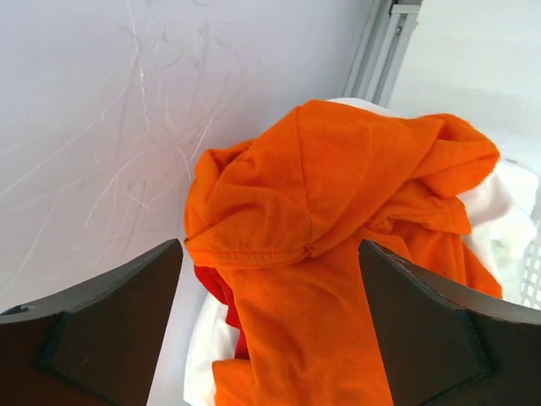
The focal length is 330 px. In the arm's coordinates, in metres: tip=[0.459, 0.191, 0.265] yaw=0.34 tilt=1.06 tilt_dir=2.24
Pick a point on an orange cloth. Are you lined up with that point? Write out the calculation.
Orange cloth: at (284, 203)
Going straight down, the gripper lands at: (294, 245)
Offset right in the image ≈ -0.005 m
Offset up in the image ≈ 0.022 m
Image right, in the arm's axes = (cos(yaw), sin(yaw)) = (cos(0.34), sin(0.34)) = (0.943, 0.333)
Image up, in the arm's axes = (-sin(yaw), cos(yaw)) = (-0.333, 0.943)
Move = offset right · image right + offset up · image up = -0.005 · (0.943, 0.333) + 0.022 · (-0.333, 0.943) = (-0.012, 0.019) m
Target = tip + move = (0.459, 0.191) + (-0.012, 0.019) = (0.447, 0.210) m
Length of the move = √((-0.012)² + 0.019²) = 0.022 m
Lined up (within 0.02 m)? 0.022 ≥ 0.02, so no
